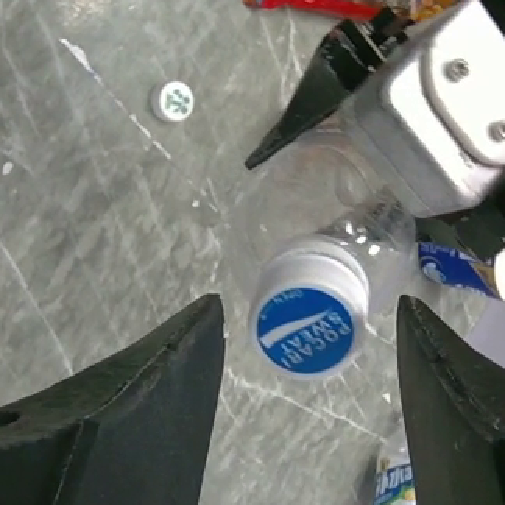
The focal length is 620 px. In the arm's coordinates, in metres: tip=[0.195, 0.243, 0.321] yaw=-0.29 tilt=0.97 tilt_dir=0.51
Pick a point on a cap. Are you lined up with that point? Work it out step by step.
Cap: pixel (312, 292)
Going straight down, the gripper lands at: (307, 310)
Error right in the picture ≈ -0.001 m
Error up in the picture ≈ 0.006 m
Picture right, in the arm's axes = (cos(yaw), sin(yaw)) = (cos(-0.29), sin(-0.29)) = (0.958, -0.286)
Picture up, in the arm's axes = (-sin(yaw), cos(yaw)) = (0.286, 0.958)
Move = error right * picture right + error up * picture up = -0.001 * (0.958, -0.286) + 0.006 * (0.286, 0.958) = (0.001, 0.006) m
Goal = tip + move = (0.195, 0.243) + (0.001, 0.006) = (0.196, 0.249) m
Length of the move = sqrt(0.001^2 + 0.006^2) = 0.006 m
Lined up (within 0.02 m)? 0.006 < 0.02, so yes
